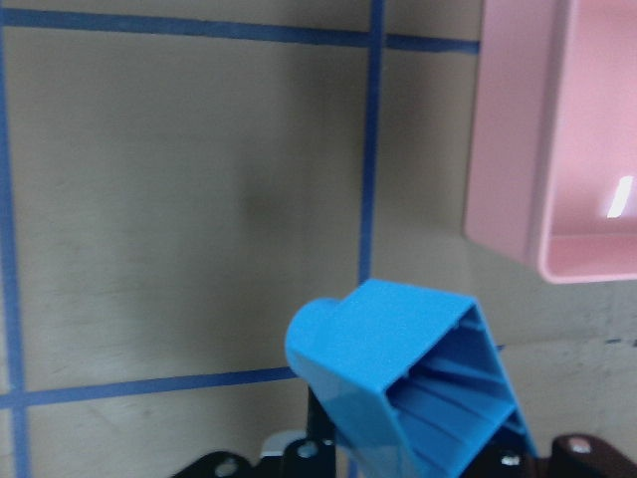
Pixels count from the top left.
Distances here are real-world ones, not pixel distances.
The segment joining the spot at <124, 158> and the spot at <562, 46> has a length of 27.0cm.
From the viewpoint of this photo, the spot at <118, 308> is 31.5cm away.
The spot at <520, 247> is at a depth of 28.4cm.
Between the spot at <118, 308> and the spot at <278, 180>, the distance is 14.0cm.
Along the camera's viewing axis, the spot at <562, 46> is 25.2cm out.
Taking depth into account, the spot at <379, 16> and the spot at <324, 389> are 28.5cm apart.
